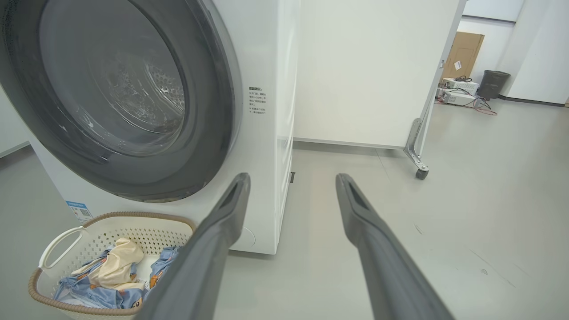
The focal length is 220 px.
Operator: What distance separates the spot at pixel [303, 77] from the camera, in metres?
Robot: It's about 0.928 metres away.
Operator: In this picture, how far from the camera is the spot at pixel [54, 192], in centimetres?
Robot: Somewhere near 78.0 centimetres.
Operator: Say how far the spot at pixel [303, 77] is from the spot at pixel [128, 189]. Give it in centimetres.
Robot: They're about 77.5 centimetres apart.
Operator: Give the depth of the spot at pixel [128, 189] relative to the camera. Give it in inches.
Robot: Around 17.1 inches.
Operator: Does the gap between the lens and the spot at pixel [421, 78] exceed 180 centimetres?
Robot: No
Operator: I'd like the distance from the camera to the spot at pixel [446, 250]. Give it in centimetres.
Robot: 63.5 centimetres, roughly.
